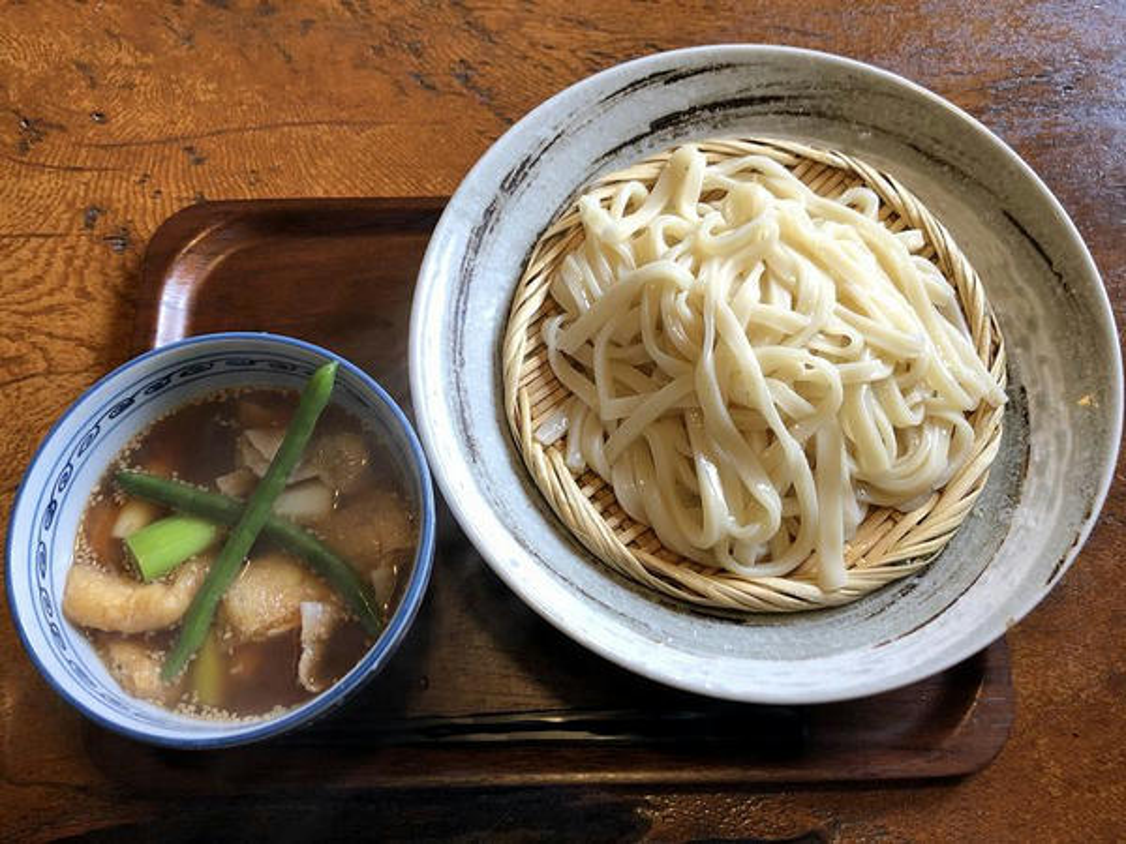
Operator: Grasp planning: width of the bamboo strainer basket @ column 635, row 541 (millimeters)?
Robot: Approx. 187 mm
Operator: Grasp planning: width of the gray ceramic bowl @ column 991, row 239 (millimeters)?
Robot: Approx. 249 mm
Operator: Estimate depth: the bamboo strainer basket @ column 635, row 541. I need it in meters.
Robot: Approx. 0.492 m
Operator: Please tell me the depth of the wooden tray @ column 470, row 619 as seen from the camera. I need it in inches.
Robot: Approx. 18.8 in
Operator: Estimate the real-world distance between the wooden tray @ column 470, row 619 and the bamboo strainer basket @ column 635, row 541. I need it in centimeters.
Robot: Approx. 6.9 cm
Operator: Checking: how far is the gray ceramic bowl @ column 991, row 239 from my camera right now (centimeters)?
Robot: Approx. 52.9 cm
